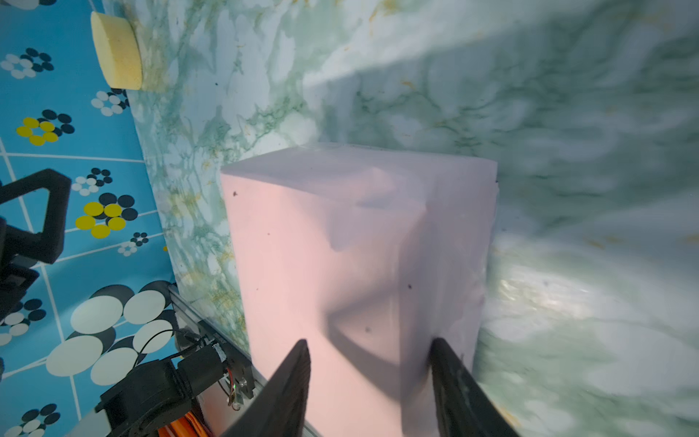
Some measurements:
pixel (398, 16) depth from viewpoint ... 14 cm.
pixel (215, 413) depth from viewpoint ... 62 cm.
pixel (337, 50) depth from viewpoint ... 17 cm.
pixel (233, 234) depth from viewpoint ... 14 cm.
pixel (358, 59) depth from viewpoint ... 16 cm.
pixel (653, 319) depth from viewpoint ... 10 cm.
